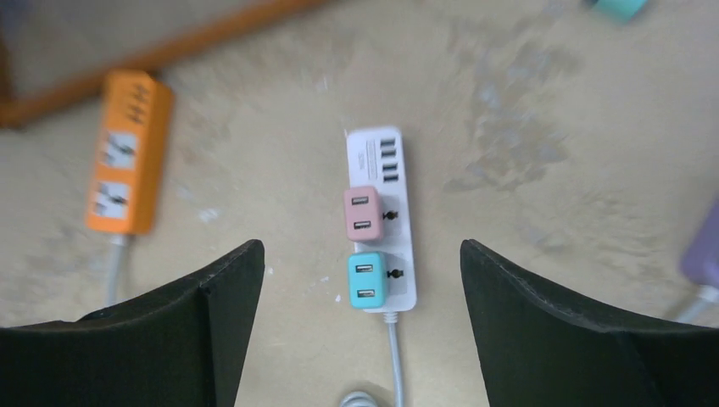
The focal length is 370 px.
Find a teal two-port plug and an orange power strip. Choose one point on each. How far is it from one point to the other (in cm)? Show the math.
Teal two-port plug: pixel (365, 263), depth ≈ 27.0 cm
Orange power strip: pixel (138, 97), depth ≈ 36.2 cm
Gap across the image ≈ 27.1 cm
Depth gap = 36.2 - 27.0 = 9.2 cm
Distance = sqrt(gap across the image^2 + depth gap^2) = sqrt(27.1^2 + 9.2^2) = 28.6 cm
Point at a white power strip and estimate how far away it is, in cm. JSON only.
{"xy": [376, 152], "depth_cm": 32.2}
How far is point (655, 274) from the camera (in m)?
0.309
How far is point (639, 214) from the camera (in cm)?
31.5
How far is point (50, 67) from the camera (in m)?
0.416
